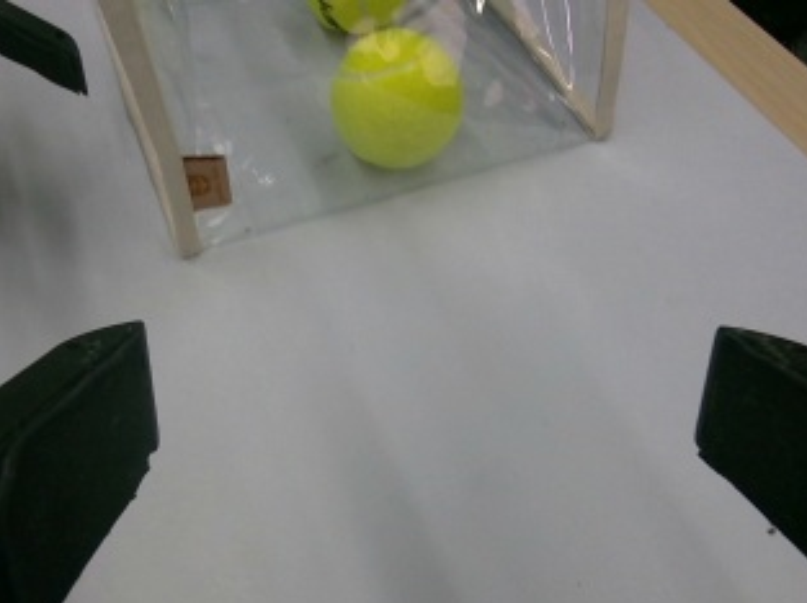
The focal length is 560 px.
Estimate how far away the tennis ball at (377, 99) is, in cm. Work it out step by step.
Real span ≈ 6.4 cm
Edges: (331, 99), (462, 99)
Span in the image = 462 - 331 = 131 px
Distance from the camera = focal length × real span / span in the image = 560 × 6.4 / 131 = 27.4 cm
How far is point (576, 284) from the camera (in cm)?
27.8
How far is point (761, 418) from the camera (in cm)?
7.8
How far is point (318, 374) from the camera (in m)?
0.25
